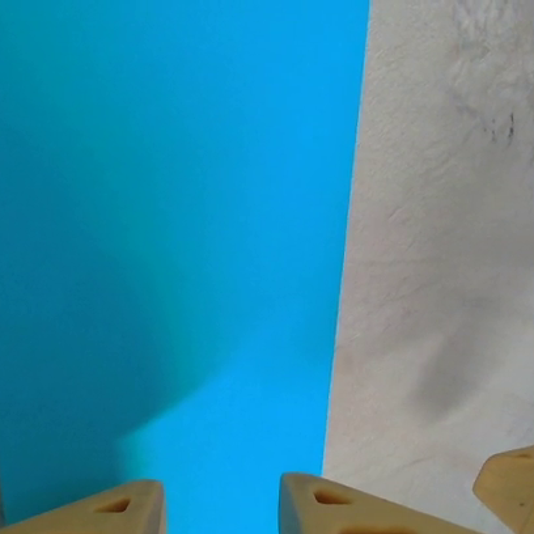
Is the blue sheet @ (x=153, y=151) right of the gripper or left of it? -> left
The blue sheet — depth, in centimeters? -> 8.9
